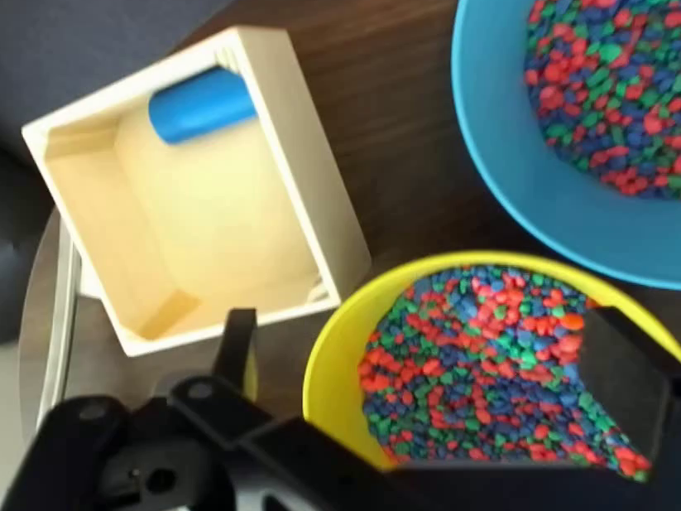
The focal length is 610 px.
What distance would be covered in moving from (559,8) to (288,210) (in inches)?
6.46

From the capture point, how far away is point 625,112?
0.260 meters

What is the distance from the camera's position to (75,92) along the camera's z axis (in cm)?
104.1

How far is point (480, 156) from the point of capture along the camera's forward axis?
22.4 centimetres

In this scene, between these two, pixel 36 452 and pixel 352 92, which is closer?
pixel 36 452

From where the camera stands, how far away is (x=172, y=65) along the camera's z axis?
0.907 ft

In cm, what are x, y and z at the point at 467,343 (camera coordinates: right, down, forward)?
(6.4, 4.5, 31.5)

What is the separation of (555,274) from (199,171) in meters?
0.201

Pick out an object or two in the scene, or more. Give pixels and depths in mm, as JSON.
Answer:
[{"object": "blue cylinder", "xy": [200, 104], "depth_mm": 304}]

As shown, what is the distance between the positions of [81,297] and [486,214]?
27.1cm

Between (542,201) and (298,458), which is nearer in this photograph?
(298,458)

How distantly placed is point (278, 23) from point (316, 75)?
0.107 ft

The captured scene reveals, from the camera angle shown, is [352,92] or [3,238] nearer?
[352,92]

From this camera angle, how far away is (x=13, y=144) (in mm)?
1117

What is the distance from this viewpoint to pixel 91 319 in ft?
1.341

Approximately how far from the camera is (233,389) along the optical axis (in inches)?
4.62

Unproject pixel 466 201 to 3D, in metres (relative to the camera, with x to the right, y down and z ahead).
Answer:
(0.063, -0.027, 0.312)

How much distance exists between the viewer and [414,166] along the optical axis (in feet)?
1.027
